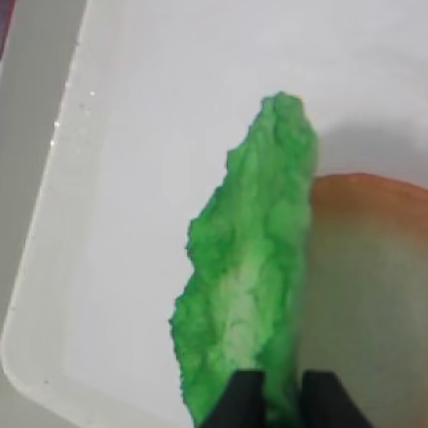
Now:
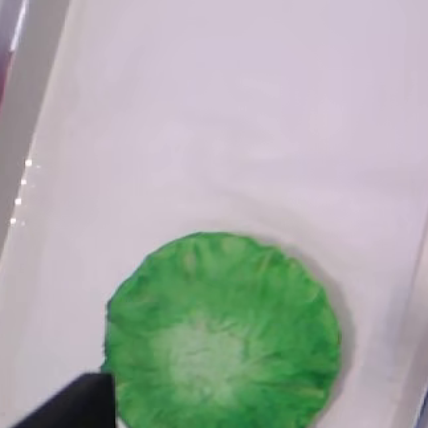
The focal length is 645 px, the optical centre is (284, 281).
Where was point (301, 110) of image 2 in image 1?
out of view
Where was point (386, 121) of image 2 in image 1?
out of view
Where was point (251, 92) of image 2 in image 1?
out of view
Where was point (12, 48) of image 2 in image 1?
out of view
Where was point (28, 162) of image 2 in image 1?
[87, 13]
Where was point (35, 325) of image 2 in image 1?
[88, 260]
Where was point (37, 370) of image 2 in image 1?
[89, 325]
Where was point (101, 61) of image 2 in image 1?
out of view
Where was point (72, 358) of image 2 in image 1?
[134, 312]
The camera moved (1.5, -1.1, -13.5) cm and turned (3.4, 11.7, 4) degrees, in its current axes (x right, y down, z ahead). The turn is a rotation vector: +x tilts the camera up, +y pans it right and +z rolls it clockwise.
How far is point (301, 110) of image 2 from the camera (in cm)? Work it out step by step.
Same point in image 1: out of view, so can't triangulate
Estimated depth: about 32.8 cm
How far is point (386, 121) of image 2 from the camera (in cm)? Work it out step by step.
Same point in image 1: out of view, so can't triangulate
Estimated depth: about 32.0 cm
